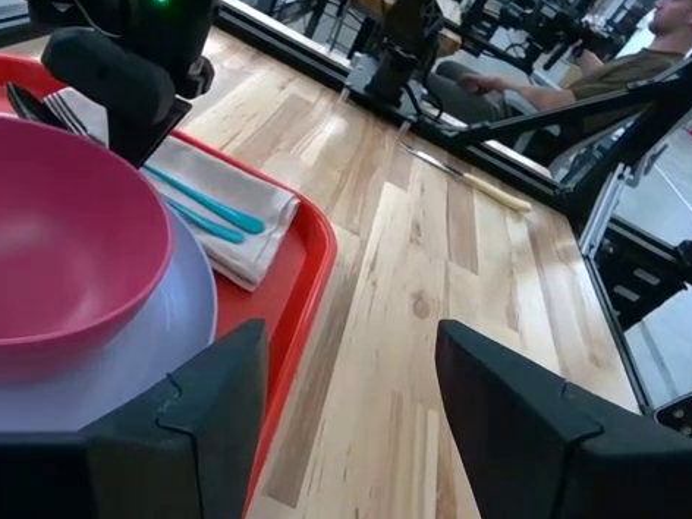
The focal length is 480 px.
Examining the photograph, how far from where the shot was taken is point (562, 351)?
497 millimetres

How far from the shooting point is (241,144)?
507 mm

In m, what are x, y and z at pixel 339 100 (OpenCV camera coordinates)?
(-0.011, -0.240, 0.719)

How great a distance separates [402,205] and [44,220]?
15.23 inches

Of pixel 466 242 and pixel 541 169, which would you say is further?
pixel 541 169

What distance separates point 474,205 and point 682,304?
279.0cm

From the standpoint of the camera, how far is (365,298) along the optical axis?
41.8 centimetres

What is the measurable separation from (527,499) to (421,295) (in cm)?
39.0

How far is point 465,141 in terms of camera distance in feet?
2.485

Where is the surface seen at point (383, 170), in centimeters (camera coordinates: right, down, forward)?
(4.7, -11.3, 61.3)

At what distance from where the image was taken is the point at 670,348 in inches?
93.50

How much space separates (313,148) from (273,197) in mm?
169

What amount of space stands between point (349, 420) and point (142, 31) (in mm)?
278

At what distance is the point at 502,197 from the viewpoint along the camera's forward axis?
0.705 meters

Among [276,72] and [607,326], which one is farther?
[276,72]

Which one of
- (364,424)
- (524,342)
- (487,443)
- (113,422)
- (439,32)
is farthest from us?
(439,32)

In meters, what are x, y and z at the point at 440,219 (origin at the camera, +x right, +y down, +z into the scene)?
(0.114, -0.049, 0.589)

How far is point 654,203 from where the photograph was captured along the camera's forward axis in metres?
3.204

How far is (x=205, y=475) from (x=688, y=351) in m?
2.962

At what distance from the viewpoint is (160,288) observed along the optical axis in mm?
302

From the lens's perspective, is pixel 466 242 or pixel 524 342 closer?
pixel 524 342

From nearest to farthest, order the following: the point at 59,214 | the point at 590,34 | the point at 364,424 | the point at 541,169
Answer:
the point at 59,214
the point at 364,424
the point at 541,169
the point at 590,34

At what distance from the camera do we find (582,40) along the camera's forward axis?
5.327 ft
